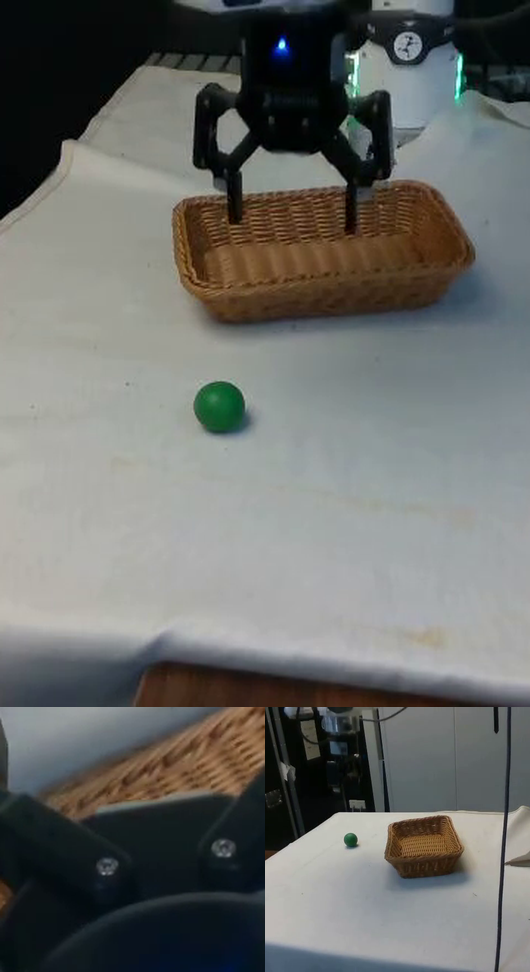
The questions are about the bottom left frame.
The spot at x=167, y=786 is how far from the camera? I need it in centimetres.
Around 47.2 cm
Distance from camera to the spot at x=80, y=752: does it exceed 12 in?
Yes
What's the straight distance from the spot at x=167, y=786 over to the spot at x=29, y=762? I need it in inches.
Around 3.3 in
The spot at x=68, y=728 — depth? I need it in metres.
Around 0.454 m
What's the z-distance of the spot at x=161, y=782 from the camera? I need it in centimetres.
Around 47.0 cm
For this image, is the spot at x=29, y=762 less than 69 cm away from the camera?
Yes
